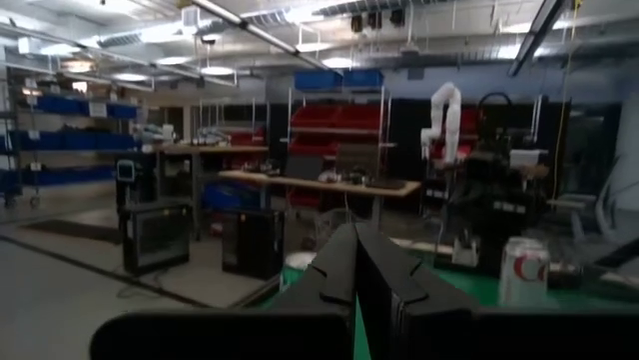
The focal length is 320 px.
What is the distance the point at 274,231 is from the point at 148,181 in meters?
2.010

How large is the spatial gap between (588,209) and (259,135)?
11.930ft

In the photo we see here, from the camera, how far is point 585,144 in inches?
132.37

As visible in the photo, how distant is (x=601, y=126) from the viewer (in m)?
3.316

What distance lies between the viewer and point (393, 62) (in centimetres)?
401.8

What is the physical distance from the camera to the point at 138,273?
8.517 ft

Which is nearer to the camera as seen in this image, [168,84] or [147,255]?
[147,255]

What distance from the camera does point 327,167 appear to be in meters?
3.184

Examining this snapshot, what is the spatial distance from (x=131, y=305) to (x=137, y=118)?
3503 millimetres

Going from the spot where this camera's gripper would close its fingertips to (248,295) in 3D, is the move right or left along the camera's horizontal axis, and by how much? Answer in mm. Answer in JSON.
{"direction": "left", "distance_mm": 134}

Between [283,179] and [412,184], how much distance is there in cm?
111.3

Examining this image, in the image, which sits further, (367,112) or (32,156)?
(32,156)

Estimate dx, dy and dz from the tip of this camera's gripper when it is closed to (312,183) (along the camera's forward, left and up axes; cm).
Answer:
(261.8, 9.3, 1.4)

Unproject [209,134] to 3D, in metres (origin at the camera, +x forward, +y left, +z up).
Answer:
(4.213, 1.471, 0.631)

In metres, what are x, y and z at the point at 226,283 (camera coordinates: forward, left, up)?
(2.528, 0.750, -0.788)

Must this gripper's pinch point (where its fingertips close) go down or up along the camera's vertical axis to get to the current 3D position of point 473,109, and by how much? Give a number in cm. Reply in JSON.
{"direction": "up", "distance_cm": 75.6}

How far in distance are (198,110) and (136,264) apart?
265.7 cm

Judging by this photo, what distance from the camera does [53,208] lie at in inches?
169.55

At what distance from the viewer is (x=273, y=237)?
2.622 meters

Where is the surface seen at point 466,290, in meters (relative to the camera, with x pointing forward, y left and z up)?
(0.622, -0.280, -0.208)

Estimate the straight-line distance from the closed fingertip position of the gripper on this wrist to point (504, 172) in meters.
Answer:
0.619

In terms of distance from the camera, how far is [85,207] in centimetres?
456.5

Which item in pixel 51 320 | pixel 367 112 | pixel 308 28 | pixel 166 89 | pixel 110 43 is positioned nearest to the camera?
pixel 51 320

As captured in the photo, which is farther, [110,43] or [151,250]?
[110,43]

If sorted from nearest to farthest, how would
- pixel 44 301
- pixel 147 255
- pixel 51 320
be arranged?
pixel 51 320 → pixel 44 301 → pixel 147 255

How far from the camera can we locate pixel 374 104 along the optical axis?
11.526 feet

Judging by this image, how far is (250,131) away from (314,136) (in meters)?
1.220
